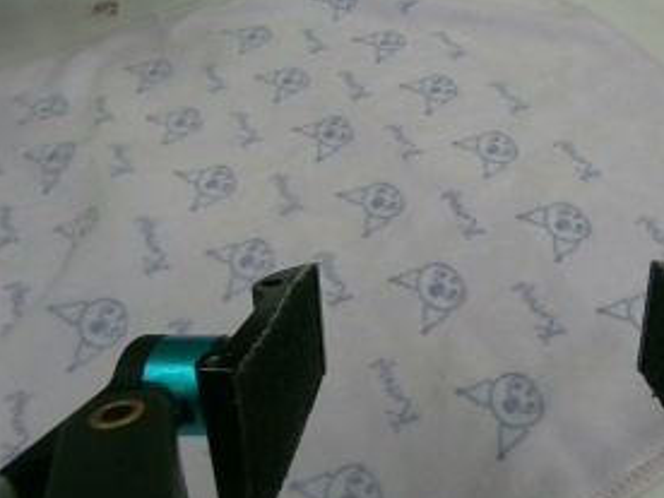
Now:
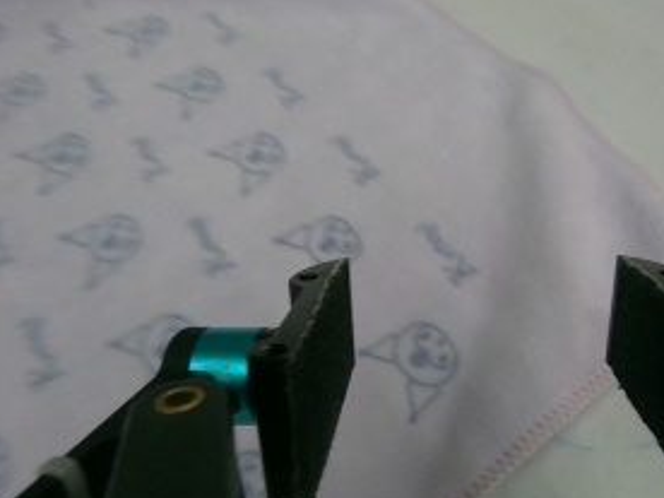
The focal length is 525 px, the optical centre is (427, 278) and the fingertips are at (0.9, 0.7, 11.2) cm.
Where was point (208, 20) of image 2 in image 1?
[438, 36]
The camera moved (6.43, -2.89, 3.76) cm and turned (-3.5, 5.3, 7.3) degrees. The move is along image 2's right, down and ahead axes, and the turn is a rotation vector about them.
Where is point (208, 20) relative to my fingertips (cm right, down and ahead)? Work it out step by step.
Same point in image 1: (438, 36)
Lens distortion: small
With the camera's turn undone = (438, 36) rotated by (3.5, -5.3, -7.3) degrees = (355, -2)
Disparity in x = 355 - 208 = 147 px
Pixels from centre = 355 - 427 = -72 px
Depth = (focal length * move right - pixels from centre * move ahead) / disparity = (525 * 6.43 - (-72) * 3.76) / 147 = (3375.75 - (-270.72)) / 147 = 3646.47 / 147 = 24.8 cm
Right of the camera: about -10.5 cm
Down from the camera: about -12.3 cm
Offset = (right, down, depth) - fingertips = (-10.5, -12.3, 24.8) - (0.9, 0.7, 11.2) = (-11.4, -13.0, 13.6) cm
Would closing now pinch that exact spot? no
